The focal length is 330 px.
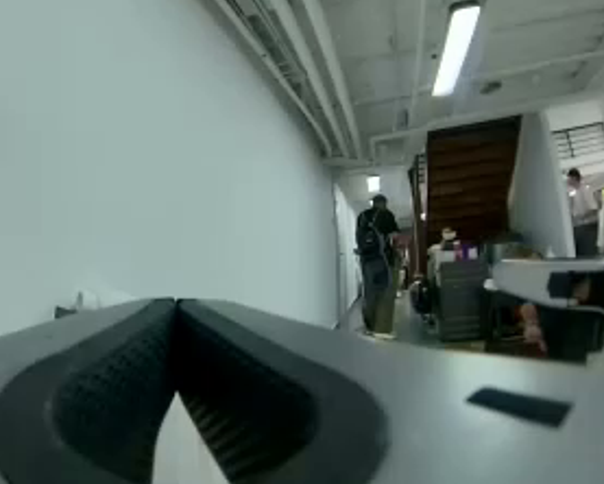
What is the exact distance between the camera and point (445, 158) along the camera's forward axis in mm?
4857

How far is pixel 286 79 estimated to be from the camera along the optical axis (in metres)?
2.398

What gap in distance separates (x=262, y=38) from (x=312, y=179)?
6.236ft

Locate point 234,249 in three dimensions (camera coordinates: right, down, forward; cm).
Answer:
(-30.8, 4.2, 157.4)

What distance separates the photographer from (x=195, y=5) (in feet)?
4.065

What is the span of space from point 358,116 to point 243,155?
2.688m

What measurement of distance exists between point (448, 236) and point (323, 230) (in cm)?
208.9

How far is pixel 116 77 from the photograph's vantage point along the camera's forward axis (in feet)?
2.487

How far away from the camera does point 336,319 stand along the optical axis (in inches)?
192.05

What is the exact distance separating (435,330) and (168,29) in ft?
14.623

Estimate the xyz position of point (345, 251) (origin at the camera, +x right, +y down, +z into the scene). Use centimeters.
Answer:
(73.6, 17.0, 606.4)

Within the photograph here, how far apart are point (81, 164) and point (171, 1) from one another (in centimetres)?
90.1

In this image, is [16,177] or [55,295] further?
[55,295]

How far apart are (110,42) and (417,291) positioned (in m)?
4.702

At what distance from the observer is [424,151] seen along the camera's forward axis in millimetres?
5110

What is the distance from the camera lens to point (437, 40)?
259.8 centimetres

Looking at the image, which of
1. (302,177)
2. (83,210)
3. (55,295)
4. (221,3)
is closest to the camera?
(55,295)

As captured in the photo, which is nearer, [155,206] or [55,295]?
[55,295]

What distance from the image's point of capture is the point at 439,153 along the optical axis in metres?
4.832

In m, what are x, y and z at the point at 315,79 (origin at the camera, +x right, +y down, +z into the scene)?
(0.158, -1.182, 2.342)

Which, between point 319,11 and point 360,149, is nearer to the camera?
point 319,11

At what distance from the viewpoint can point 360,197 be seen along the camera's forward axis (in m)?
6.695

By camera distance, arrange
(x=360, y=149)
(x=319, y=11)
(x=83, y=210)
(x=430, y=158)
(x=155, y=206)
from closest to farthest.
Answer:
(x=83, y=210) < (x=155, y=206) < (x=319, y=11) < (x=360, y=149) < (x=430, y=158)
